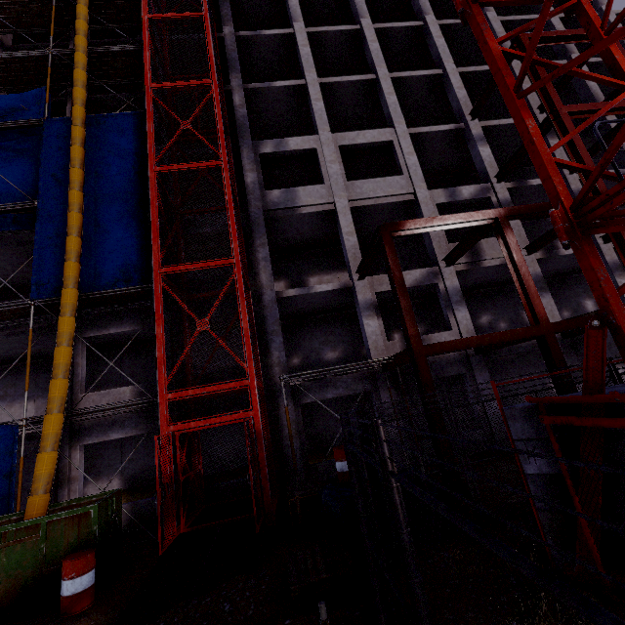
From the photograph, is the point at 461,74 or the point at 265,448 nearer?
the point at 265,448

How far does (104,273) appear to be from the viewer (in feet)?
36.5

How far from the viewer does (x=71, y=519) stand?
22.8 feet

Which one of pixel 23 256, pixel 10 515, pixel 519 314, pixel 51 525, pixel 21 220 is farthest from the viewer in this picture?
pixel 519 314

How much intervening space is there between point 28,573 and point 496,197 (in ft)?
67.7

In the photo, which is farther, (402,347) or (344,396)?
(344,396)

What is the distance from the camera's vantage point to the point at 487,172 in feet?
51.5

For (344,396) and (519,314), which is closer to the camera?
(344,396)

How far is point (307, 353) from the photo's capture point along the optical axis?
1667cm

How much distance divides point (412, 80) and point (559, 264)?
13.1 meters

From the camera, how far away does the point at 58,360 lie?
9305 mm

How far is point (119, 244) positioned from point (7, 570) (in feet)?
30.6

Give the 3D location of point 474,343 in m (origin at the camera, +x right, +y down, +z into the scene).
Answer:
(4.63, 0.88, 8.95)

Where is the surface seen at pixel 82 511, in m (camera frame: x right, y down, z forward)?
(-5.14, 4.44, 6.99)

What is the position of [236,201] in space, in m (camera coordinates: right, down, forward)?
(-3.26, -4.78, 13.48)

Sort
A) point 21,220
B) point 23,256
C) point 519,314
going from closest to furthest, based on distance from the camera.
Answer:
point 21,220, point 23,256, point 519,314

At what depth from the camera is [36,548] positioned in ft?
21.9

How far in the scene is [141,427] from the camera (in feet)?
37.7

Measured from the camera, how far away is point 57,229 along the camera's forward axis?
11.5 metres

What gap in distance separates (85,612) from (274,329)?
29.1 feet

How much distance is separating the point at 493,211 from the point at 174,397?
11.6m

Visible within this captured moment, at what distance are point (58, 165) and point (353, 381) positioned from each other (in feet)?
47.2

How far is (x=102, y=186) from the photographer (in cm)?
1214
